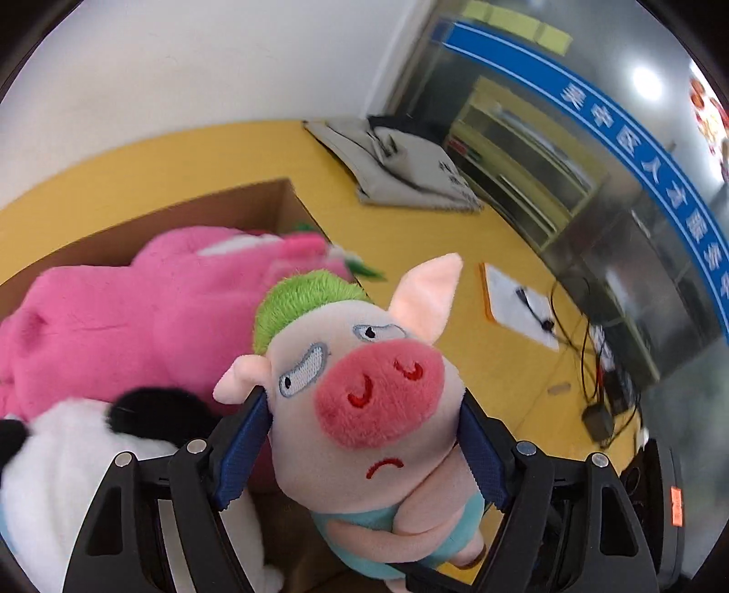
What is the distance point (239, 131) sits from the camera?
47.4 centimetres

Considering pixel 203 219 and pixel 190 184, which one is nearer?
pixel 203 219

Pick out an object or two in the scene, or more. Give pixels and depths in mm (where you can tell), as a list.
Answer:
- cardboard box [255,205]: 263 mm
- adapter [597,419]
- white panda plush [59,483]
- white paper [520,305]: 414 mm
- yellow table [410,237]: 420 mm
- folded grey cloth bag [401,168]: 449 mm

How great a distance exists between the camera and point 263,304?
121 millimetres

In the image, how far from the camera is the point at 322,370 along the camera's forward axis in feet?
0.305

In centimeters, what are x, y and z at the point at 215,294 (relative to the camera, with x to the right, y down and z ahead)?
(-7.6, -1.1, 13.3)

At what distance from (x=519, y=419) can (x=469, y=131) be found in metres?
0.713

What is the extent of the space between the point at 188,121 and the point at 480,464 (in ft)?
2.380

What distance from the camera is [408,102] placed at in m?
0.671

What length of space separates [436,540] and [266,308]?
126mm

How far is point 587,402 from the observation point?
368 mm

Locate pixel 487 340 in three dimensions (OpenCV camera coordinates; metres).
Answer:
(0.171, 0.035, 0.353)

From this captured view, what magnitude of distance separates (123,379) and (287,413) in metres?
0.106

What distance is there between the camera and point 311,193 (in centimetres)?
40.7

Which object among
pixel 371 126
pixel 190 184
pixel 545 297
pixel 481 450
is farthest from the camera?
pixel 371 126

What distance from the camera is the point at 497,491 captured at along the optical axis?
0.199 feet

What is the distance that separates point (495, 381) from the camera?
31.9 cm

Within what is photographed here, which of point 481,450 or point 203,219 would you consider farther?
point 203,219
